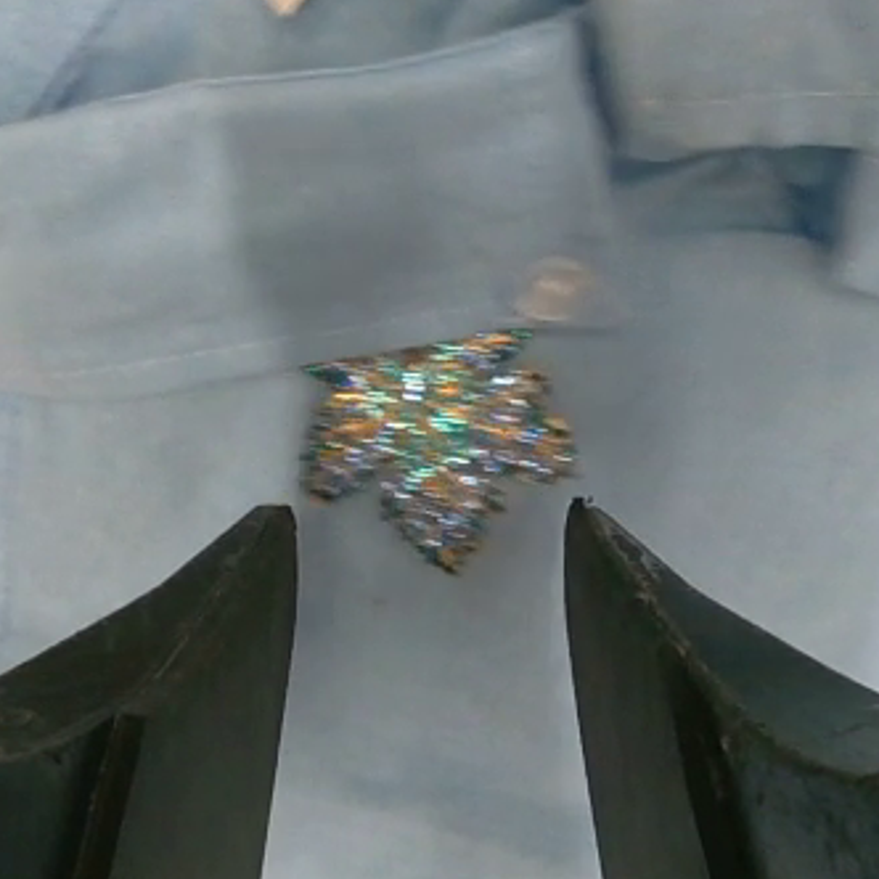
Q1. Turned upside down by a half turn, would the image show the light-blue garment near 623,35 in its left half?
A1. Yes

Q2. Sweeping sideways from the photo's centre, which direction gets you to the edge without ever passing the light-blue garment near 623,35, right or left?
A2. Left

